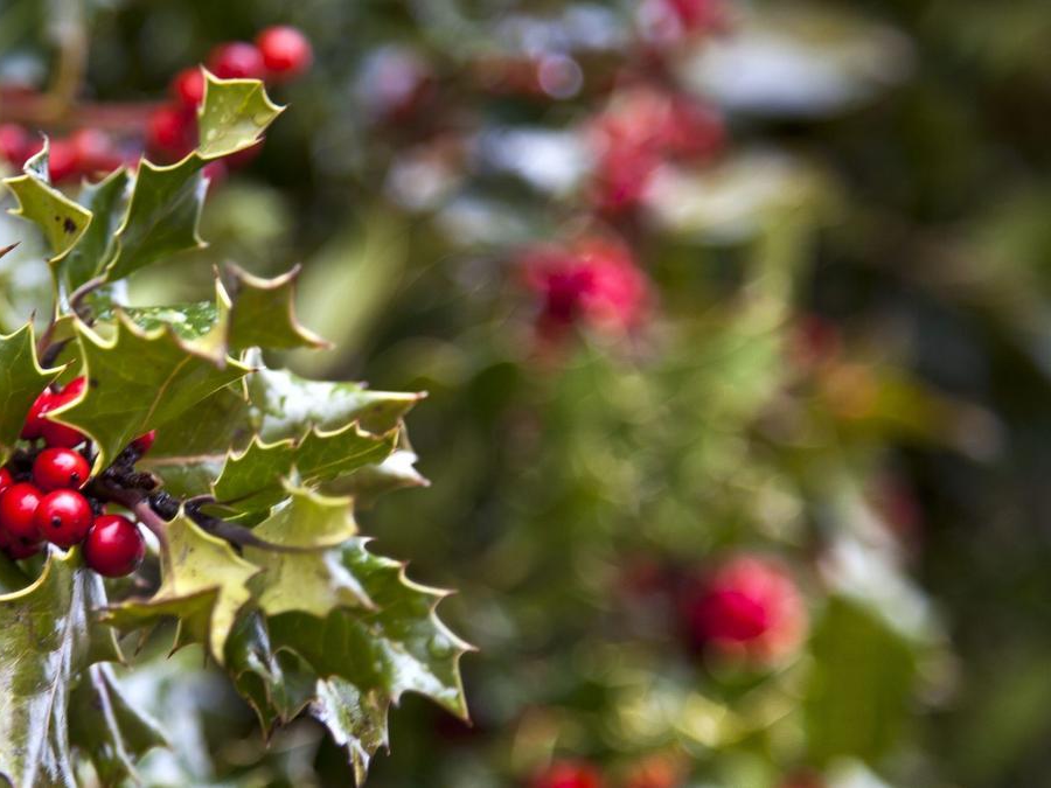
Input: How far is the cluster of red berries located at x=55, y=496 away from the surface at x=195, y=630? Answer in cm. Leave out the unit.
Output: 2.7
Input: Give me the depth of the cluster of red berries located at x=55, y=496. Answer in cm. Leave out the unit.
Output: 26.6
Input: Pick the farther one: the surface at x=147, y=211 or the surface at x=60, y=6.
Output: surface at x=60, y=6
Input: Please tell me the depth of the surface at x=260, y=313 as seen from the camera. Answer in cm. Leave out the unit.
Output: 26.4
